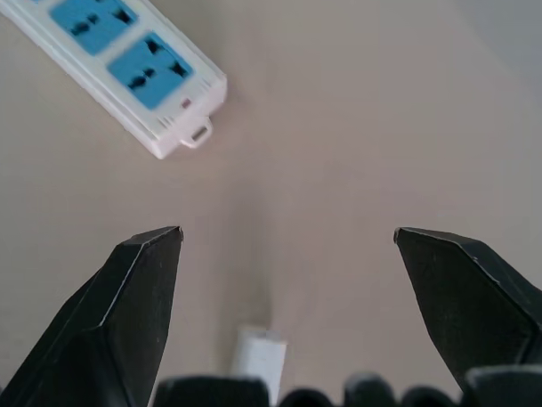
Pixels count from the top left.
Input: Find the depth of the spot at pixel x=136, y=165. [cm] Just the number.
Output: 21.0
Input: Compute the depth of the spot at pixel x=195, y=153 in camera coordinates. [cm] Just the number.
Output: 22.0
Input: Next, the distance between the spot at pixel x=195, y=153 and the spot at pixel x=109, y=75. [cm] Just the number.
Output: 6.5
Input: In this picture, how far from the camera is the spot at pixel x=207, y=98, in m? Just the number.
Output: 0.204
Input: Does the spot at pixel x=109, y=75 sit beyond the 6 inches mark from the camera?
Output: Yes.
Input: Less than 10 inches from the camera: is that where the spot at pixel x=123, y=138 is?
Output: Yes.
